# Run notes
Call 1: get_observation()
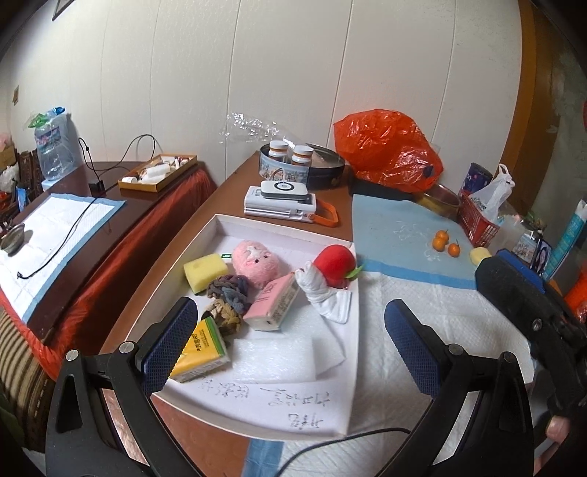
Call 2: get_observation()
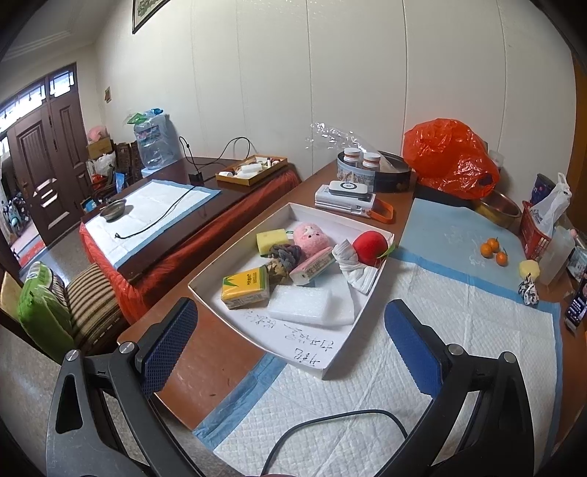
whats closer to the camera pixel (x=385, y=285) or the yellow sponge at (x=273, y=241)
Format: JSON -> {"answer": "pixel (x=385, y=285)"}
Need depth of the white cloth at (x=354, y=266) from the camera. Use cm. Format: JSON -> {"answer_cm": 34.8}
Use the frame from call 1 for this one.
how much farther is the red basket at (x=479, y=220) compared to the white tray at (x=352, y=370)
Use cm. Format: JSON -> {"answer_cm": 26.9}
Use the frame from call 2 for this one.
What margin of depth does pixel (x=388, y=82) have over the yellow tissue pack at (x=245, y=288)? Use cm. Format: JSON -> {"answer_cm": 29.6}
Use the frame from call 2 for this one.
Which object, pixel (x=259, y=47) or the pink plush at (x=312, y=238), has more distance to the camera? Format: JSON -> {"answer": "pixel (x=259, y=47)"}
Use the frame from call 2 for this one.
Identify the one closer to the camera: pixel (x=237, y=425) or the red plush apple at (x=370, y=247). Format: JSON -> {"answer": "pixel (x=237, y=425)"}
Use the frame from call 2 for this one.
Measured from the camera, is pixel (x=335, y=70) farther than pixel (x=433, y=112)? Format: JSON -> {"answer": true}
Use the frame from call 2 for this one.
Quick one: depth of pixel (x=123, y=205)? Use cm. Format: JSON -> {"answer_cm": 79.6}
